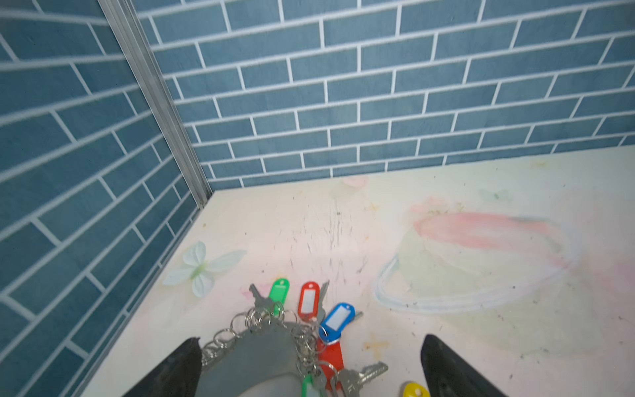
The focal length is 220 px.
the bare silver key at column 364, row 373 side-to-side offset from the fingertips:
Right by 52 mm.
TCP approach distance the bare silver key at column 364, row 373:
59 mm.
